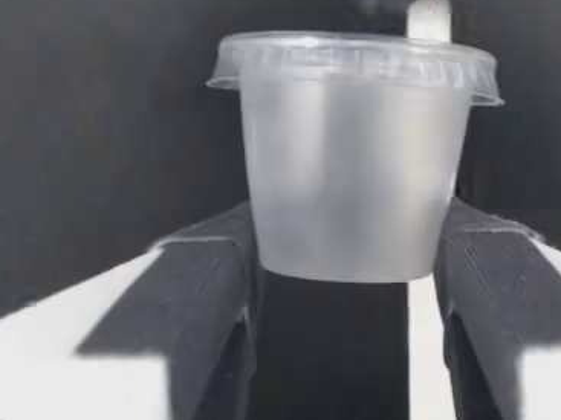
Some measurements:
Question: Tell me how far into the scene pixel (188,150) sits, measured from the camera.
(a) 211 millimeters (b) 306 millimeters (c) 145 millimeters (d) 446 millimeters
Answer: a

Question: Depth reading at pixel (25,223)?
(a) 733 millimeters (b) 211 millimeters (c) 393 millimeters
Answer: b

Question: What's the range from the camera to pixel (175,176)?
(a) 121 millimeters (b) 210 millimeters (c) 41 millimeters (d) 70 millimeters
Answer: b

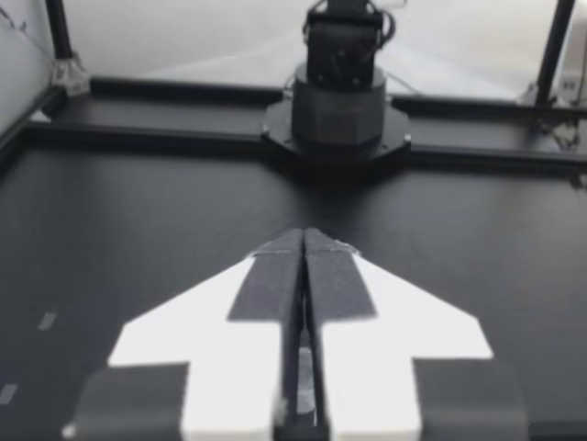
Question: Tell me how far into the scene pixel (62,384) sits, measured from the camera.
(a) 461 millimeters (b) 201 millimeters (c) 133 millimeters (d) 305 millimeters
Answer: a

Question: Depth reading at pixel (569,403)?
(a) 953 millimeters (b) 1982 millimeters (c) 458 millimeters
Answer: c

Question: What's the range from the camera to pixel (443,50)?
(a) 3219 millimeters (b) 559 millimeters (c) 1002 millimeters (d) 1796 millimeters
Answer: c

